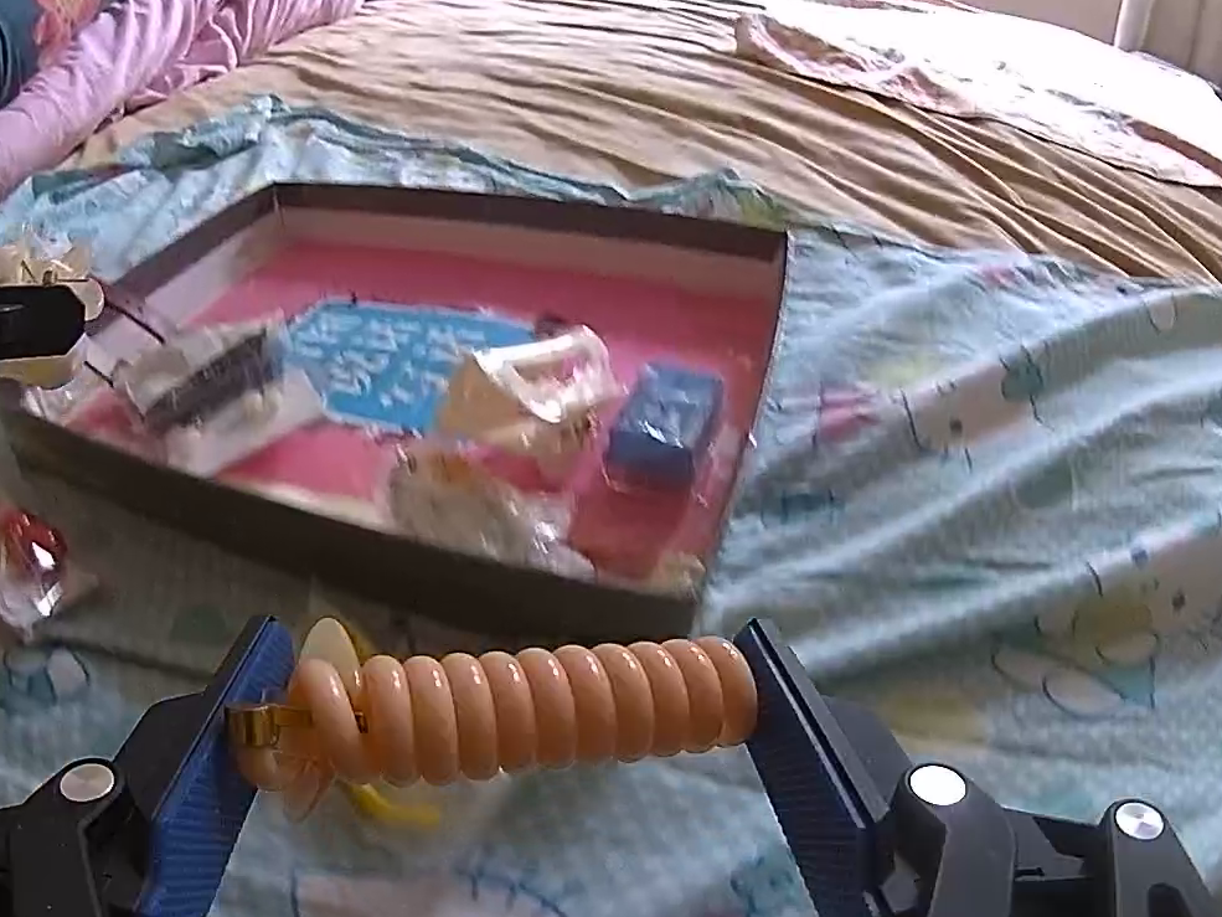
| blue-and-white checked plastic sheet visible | no |
